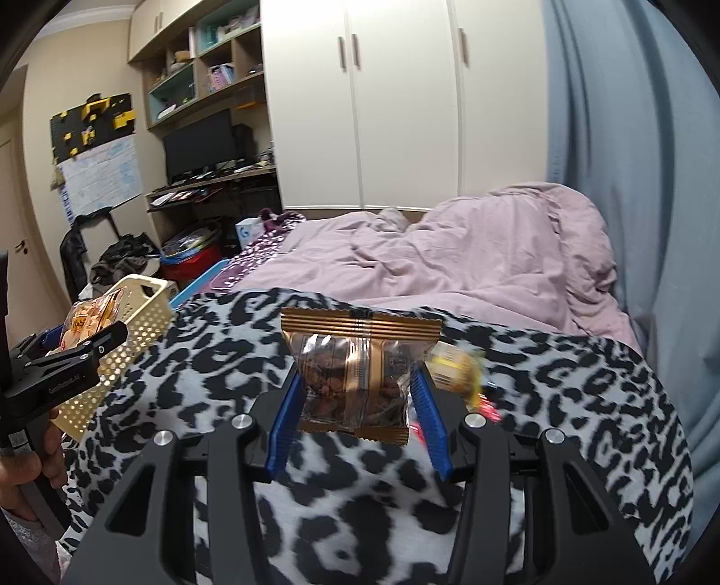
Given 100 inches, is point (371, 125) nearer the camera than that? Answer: Yes
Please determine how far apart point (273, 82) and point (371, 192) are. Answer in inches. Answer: 30.2
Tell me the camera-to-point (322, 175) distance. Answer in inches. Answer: 48.8
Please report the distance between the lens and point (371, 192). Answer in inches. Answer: 48.0
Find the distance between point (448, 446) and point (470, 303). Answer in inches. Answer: 17.7
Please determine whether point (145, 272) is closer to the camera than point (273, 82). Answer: No
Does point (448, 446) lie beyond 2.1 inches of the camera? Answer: Yes
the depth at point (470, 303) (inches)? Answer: 18.8
